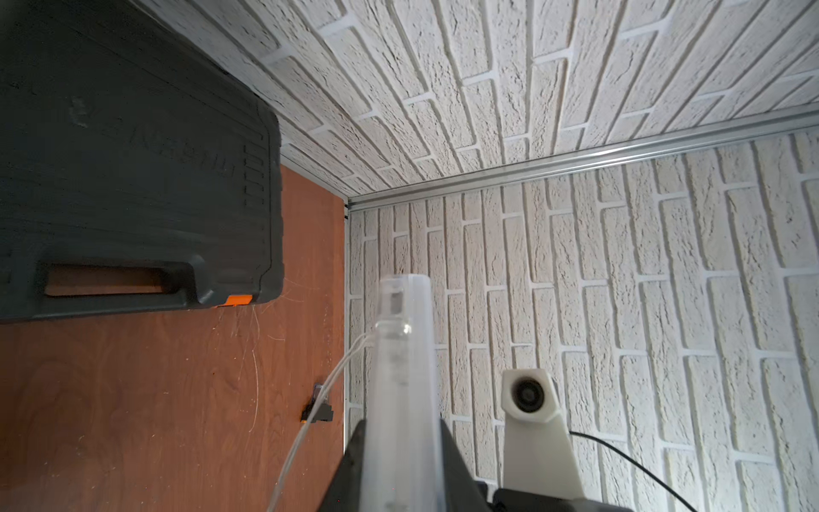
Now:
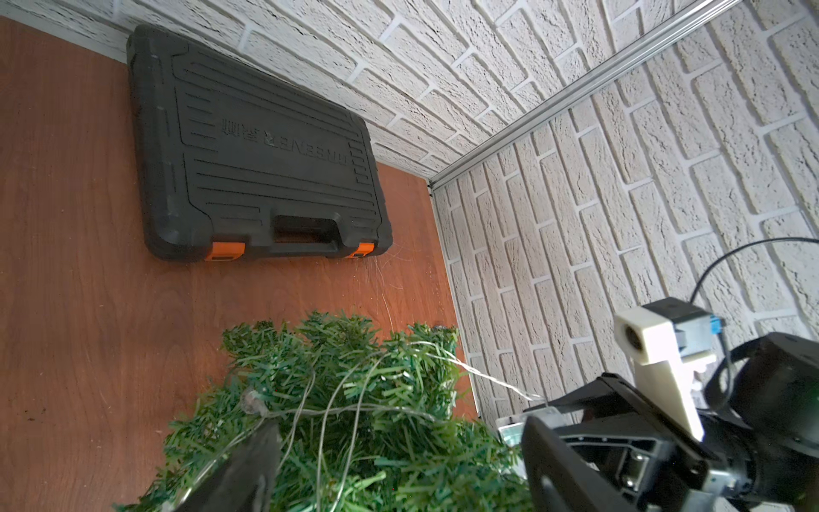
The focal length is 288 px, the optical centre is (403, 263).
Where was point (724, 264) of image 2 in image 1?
[588, 383]
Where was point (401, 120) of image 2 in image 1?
[328, 132]
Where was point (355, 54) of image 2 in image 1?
[279, 32]
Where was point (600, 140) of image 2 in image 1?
[520, 230]
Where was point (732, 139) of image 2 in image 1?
[617, 276]
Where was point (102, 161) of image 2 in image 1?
out of view
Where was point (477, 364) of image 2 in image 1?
[355, 416]
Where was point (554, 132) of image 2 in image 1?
[483, 203]
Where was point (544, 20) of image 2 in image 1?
[508, 101]
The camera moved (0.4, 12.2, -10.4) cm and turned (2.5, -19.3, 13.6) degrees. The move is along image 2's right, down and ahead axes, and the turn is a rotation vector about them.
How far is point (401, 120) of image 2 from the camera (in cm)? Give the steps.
In image 1: (328, 132)
Lens distortion: small, but non-square pixels can throw off triangulation
Estimated depth ~ 64.1 cm
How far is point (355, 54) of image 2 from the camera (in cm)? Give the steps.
In image 1: (279, 32)
Lens distortion: small, but non-square pixels can throw off triangulation
Estimated depth ~ 47.7 cm
